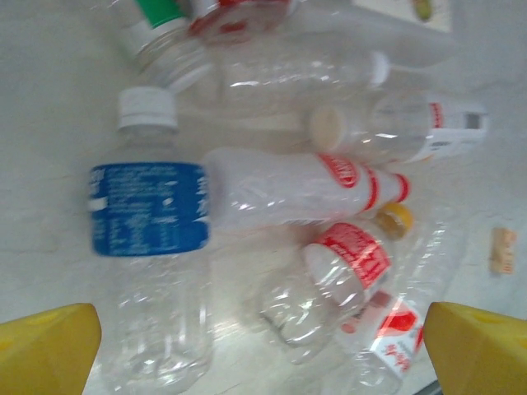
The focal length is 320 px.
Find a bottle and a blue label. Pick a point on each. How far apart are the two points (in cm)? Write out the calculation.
Bottle: pixel (403, 125), depth: about 26.2 cm
Blue label: pixel (149, 207), depth: about 15.4 cm
Offset in the image plane: about 18.2 cm
Depth offset = 26.2 - 15.4 = 10.8 cm
Total distance = sqrt(offset in the image plane^2 + depth offset^2) = sqrt(18.2^2 + 10.8^2) = 21.2 cm
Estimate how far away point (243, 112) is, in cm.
23.4
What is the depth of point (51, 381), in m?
0.073
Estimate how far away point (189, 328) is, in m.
0.197
